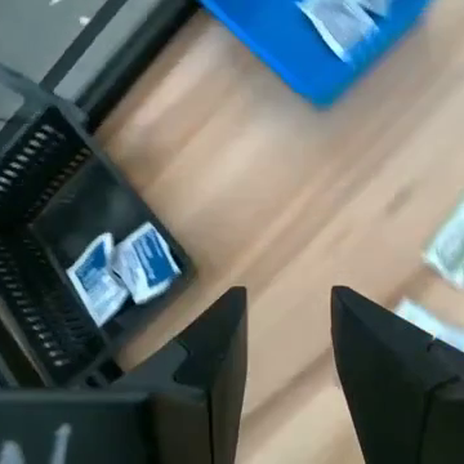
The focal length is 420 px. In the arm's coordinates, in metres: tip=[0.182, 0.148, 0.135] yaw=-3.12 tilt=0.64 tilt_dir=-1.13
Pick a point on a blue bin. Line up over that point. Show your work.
Blue bin: at (268, 23)
Where the gripper would land: (343, 320)
Offset right in the image ≈ -0.039 m
Offset up in the image ≈ 0.199 m
Image right, in the arm's axes = (cos(yaw), sin(yaw)) = (cos(-3.12), sin(-3.12)) = (-1.000, -0.022)
Image up, in the arm's axes = (-sin(yaw), cos(yaw)) = (0.022, -1.000)
Move = offset right × image right + offset up × image up = -0.039 × (-1.000, -0.022) + 0.199 × (0.022, -1.000) = (0.043, -0.198) m
New position = tip + move = (0.182, 0.148) + (0.043, -0.198) = (0.225, -0.050) m
Length of the move = √(0.043² + (-0.198)²) = 0.203 m
Lined up already (within 0.02 m)? 0.203 ≥ 0.02, so no
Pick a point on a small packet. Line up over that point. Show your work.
Small packet: at (99, 288)
Where the gripper would land: (343, 320)
Offset right in the image ≈ -0.164 m
Offset up in the image ≈ 0.024 m
Image right, in the arm's axes = (cos(yaw), sin(yaw)) = (cos(-3.12), sin(-3.12)) = (-1.000, -0.022)
Image up, in the arm's axes = (-sin(yaw), cos(yaw)) = (0.022, -1.000)
Move = offset right × image right + offset up × image up = -0.164 × (-1.000, -0.022) + 0.024 × (0.022, -1.000) = (0.165, -0.020) m
New position = tip + move = (0.182, 0.148) + (0.165, -0.020) = (0.347, 0.128) m
Length of the move = √(0.165² + (-0.020)²) = 0.166 m
Lined up already (within 0.02 m)? 0.166 ≥ 0.02, so no
